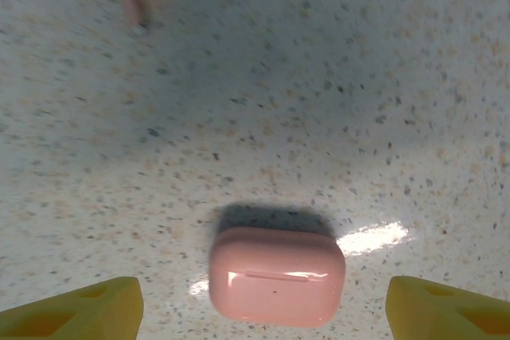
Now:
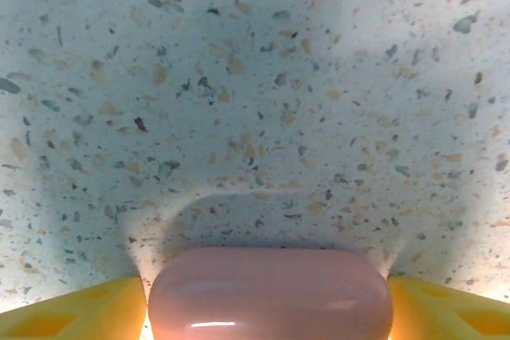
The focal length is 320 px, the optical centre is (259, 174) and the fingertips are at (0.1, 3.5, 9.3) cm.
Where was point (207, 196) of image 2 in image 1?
[245, 198]
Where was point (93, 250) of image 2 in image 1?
[175, 227]
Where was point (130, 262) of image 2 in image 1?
[196, 235]
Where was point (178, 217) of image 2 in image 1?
[227, 209]
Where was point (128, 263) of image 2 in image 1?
[195, 236]
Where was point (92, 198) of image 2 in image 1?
[181, 194]
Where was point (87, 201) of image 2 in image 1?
[178, 196]
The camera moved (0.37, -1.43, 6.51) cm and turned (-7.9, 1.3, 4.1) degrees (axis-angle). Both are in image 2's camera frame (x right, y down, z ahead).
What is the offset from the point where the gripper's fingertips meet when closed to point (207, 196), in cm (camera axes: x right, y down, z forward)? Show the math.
Same point in image 1: (245, 198)
Lens distortion: small
Corrected for the turn = (245, 198) rotated by (7.9, -1.3, -4.1) degrees = (238, 155)
Shift in y = 155 - 196 = -41 px
Pixels from centre = 155 - 174 = -19 px
Depth = (focal length * move down - pixels from centre * move ahead) / shift = (320 * (-1.43) - (-19) * 6.51) / (-41) = (-457.6 - (-123.69)) / (-41) = -333.91 / (-41) = 8.1 cm
Right of the camera = (x - centre x) * depth / focal length = (207 - 259) * 8.1 / 320 = -1.3 cm
Down from the camera = (y - centre y) * depth / focal length = (196 - 174) * 8.1 / 320 = 0.6 cm
From the fingertips = (right, down, depth) - fingertips = (-1.3, 0.6, 8.1) - (0.1, 3.5, 9.3) = (-1.4, -2.9, -1.2) cm
Between the fingers? no
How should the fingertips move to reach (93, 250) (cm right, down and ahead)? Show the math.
Same point in image 1: (175, 227)
Lens distortion: small
Corrected for the turn = (175, 227) rotated by (7.9, -1.3, -4.1) degrees = (171, 189)
Shift in x = 171 - 93 = 78 px
Pixels from centre = 171 - 259 = -88 px
Depth = (focal length * move right - pixels from centre * move ahead) / shift = (320 * 0.37 - (-88) * 6.51) / 78 = (118.4 - (-572.88)) / 78 = 691.28 / 78 = 8.9 cm
Right of the camera = (x - centre x) * depth / focal length = (93 - 259) * 8.9 / 320 = -4.6 cm
Down from the camera = (y - centre y) * depth / focal length = (250 - 174) * 8.9 / 320 = 2.1 cm
From the fingertips = (right, down, depth) - fingertips = (-4.6, 2.1, 8.9) - (0.1, 3.5, 9.3) = (-4.7, -1.4, -0.4) cm
Between the fingers? maybe
